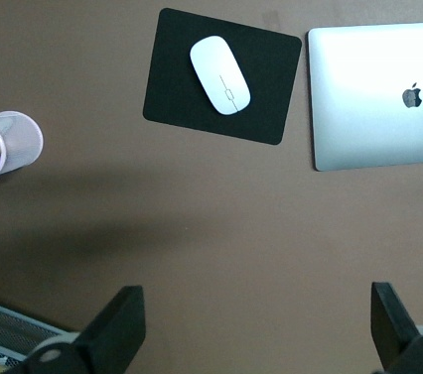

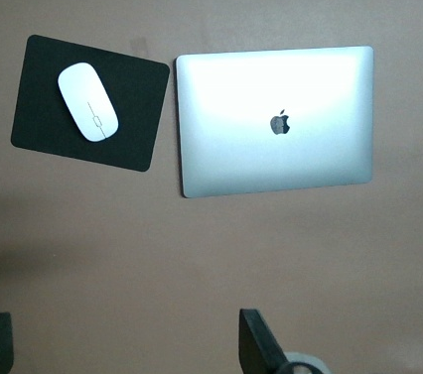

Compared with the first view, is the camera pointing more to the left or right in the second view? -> right
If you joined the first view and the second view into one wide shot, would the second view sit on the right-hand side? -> yes
